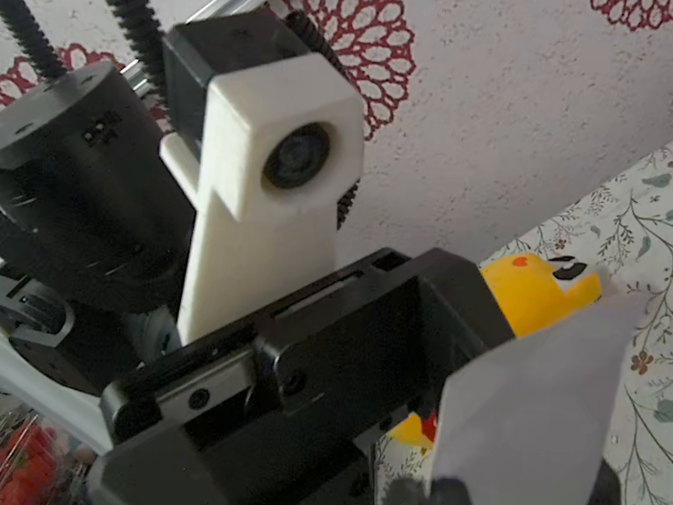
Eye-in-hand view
### Find which of the yellow duck toy at (536, 287) and point (46, 190) lies farther from the camera.
The yellow duck toy at (536, 287).

### What's the distance to point (629, 457) from the camera position?
411 mm.

### Out of point (374, 324) and point (225, 21), which one is the farther away?
Point (374, 324).

### Could you estimate how much farther point (85, 319) is from the camera than point (485, 316)?
86 mm.

